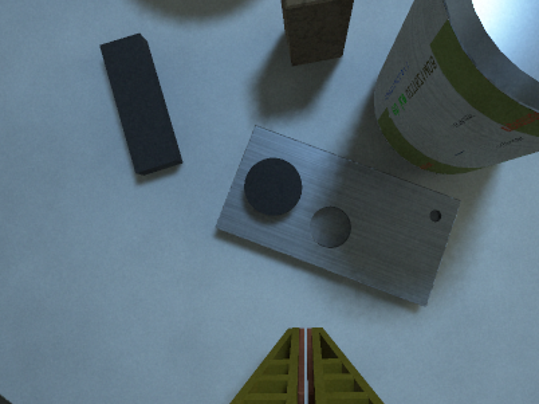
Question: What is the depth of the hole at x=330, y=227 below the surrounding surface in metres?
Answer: 0.007 metres

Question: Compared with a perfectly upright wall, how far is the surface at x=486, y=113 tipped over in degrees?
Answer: 0 degrees

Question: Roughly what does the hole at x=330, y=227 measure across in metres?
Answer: 0.020 metres

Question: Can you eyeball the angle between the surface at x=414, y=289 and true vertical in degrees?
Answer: 90 degrees

